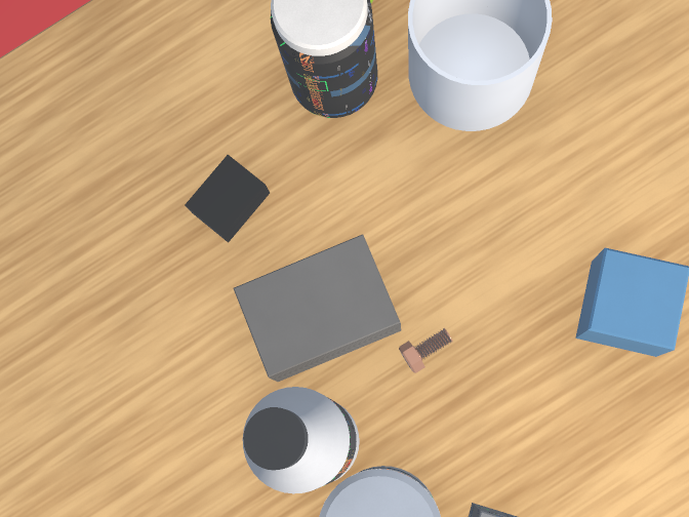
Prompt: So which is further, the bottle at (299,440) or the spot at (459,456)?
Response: spot at (459,456)

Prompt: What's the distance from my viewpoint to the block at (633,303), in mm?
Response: 686

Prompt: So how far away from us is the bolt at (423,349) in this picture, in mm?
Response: 730

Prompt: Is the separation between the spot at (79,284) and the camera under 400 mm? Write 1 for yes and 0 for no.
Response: 0

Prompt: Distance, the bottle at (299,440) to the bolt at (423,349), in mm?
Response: 234

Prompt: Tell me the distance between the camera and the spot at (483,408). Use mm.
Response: 735

